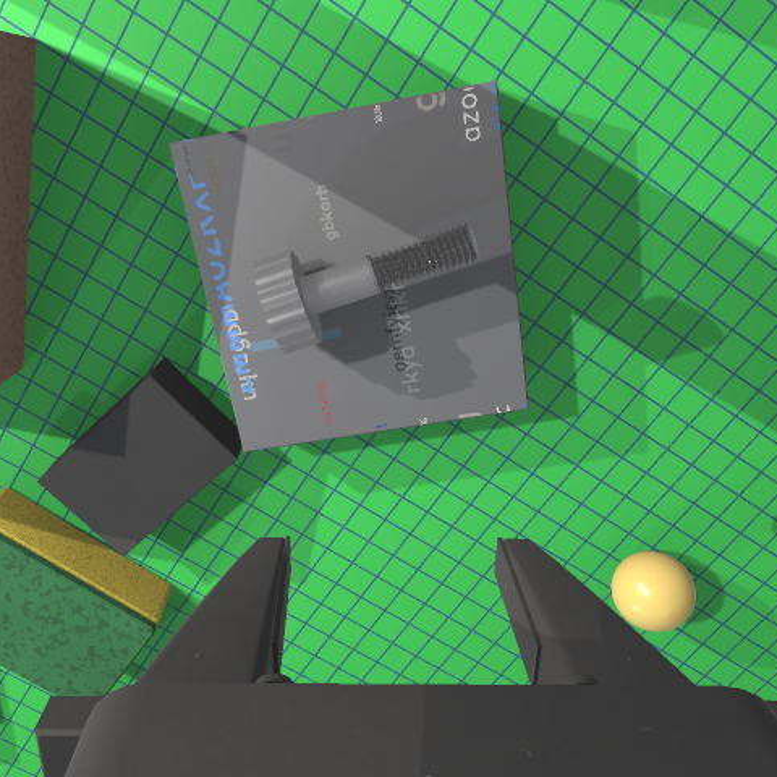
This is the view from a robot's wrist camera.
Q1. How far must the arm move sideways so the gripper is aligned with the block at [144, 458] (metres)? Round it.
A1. Left: 0.10 m

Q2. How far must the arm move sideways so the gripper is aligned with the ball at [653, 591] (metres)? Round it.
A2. Right: 0.14 m

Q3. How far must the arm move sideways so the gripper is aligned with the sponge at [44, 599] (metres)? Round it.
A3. Left: 0.16 m

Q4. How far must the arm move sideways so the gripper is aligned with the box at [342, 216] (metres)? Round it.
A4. Left: 0.01 m

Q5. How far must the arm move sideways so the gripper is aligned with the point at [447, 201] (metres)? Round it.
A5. Right: 0.03 m

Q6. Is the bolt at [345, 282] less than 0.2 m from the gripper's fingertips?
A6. Yes

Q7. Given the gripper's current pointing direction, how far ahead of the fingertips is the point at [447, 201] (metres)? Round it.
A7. 0.19 m

